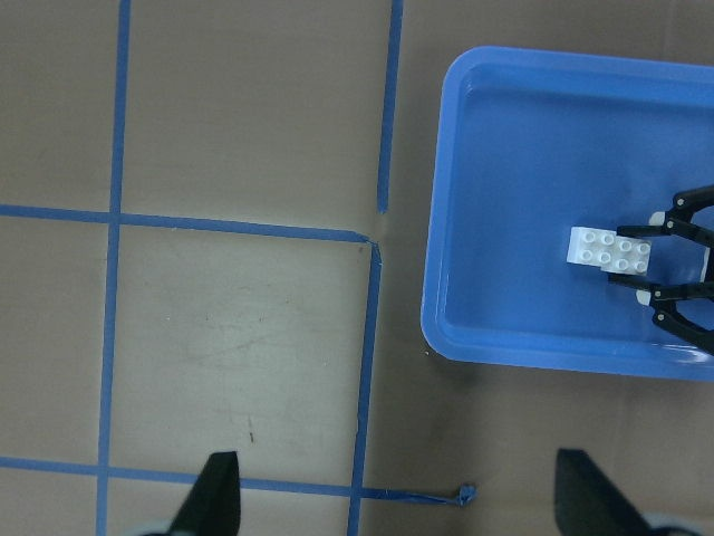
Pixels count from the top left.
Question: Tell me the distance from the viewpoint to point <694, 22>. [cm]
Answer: Approx. 45.5 cm.

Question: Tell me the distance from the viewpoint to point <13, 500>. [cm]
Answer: Approx. 49.7 cm.

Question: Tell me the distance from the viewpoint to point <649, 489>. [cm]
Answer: Approx. 48.9 cm.

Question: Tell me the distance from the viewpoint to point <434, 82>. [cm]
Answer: Approx. 46.1 cm.

